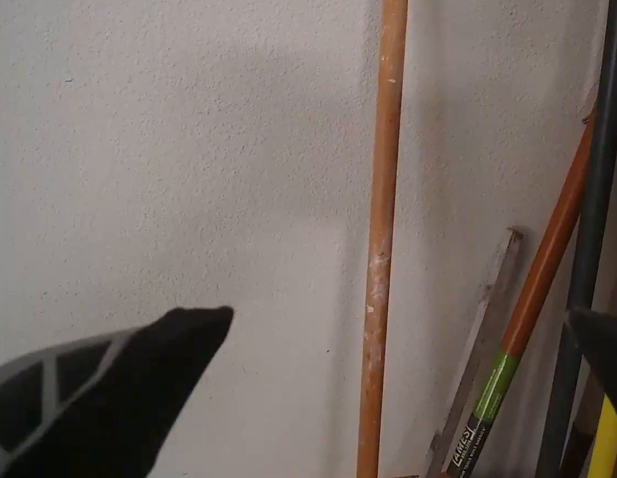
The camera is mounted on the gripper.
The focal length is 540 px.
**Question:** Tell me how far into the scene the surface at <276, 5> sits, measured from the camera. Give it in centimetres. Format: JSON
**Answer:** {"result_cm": 52.4}

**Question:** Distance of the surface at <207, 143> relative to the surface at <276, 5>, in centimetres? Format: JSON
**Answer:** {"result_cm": 16.2}

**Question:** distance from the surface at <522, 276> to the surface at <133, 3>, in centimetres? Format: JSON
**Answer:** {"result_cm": 56.7}

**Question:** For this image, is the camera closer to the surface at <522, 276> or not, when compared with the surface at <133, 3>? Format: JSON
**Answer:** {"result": false}

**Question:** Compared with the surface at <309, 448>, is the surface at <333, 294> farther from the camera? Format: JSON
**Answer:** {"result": false}

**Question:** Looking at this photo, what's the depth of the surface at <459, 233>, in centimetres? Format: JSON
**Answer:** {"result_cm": 66.5}

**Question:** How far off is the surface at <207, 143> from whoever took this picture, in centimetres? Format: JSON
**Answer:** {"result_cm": 58.1}

